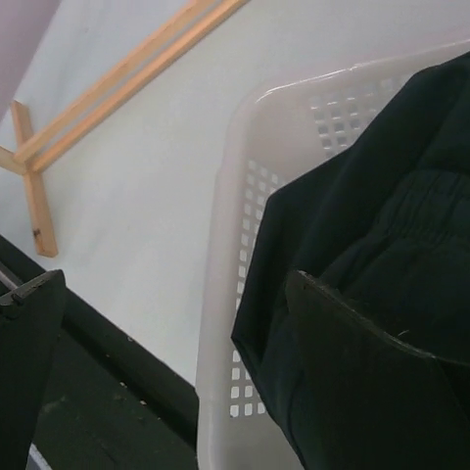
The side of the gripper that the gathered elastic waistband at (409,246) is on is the right.
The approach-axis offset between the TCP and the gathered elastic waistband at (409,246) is 1.5cm.
